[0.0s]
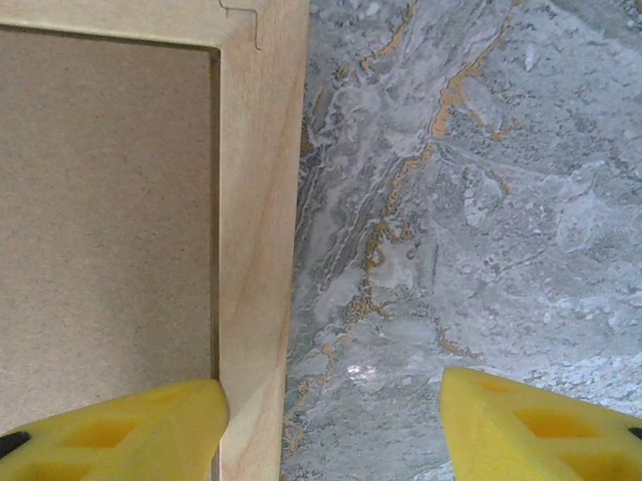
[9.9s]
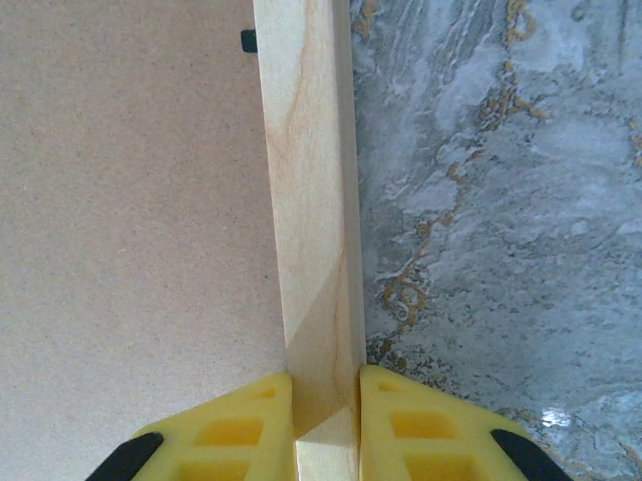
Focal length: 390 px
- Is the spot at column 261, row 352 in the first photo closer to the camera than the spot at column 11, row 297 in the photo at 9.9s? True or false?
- true
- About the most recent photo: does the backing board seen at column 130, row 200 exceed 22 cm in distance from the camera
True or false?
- false
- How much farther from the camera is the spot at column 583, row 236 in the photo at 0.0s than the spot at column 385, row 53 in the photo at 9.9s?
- 2.5 cm
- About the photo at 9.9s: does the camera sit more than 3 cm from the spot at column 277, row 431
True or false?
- true
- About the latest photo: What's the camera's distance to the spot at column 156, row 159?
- about 10.4 cm
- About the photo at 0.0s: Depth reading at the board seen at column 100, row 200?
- about 8.1 cm
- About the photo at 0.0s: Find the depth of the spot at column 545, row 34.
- about 8.8 cm
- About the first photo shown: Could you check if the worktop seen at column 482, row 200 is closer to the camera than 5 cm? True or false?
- false
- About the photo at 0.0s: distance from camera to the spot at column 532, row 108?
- about 9.3 cm
